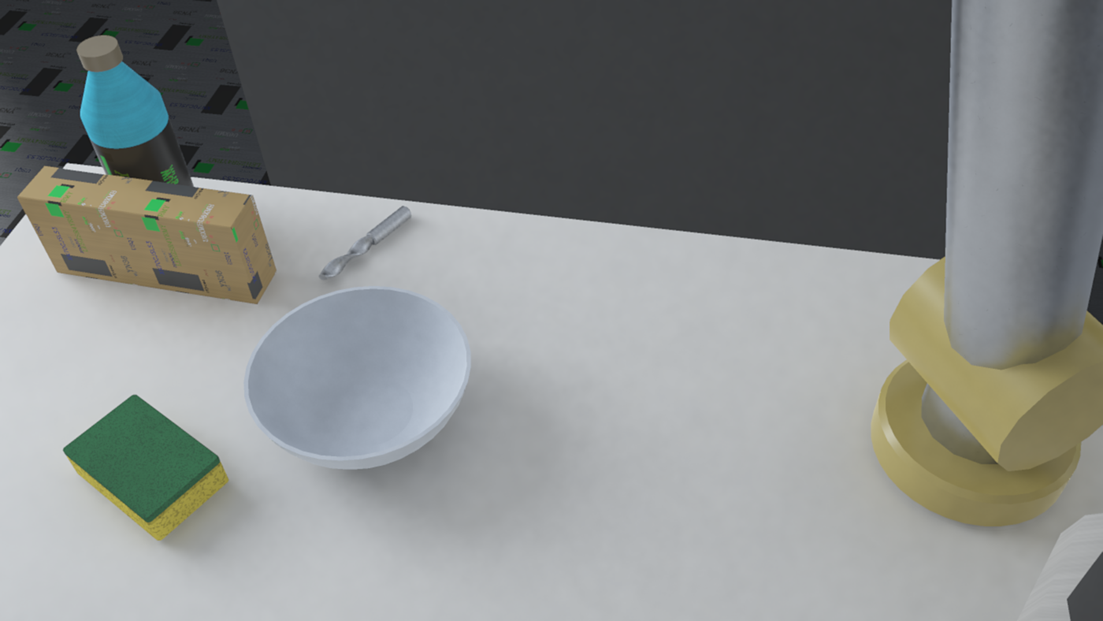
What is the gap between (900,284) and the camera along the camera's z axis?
0.845 metres

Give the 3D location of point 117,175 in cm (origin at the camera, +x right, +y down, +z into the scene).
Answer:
(-35.4, -11.0, 84.3)

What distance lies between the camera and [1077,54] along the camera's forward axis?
0.419 meters

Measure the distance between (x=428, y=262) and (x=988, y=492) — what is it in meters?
0.467

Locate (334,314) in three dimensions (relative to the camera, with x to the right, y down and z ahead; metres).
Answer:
(-0.165, 0.003, 0.785)

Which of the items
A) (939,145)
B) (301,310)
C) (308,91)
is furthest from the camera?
(308,91)

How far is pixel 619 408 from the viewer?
766 mm

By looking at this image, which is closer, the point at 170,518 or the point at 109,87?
the point at 170,518

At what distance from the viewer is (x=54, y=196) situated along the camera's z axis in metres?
0.818

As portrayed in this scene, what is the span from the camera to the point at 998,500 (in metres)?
0.666

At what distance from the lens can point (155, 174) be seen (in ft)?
2.785

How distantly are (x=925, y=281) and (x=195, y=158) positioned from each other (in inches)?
82.85

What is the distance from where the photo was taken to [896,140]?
1205 mm

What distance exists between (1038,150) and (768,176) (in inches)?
32.34

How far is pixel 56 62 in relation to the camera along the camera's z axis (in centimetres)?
272.7

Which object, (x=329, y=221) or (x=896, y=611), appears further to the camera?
(x=329, y=221)

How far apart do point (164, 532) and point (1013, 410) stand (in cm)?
54.5
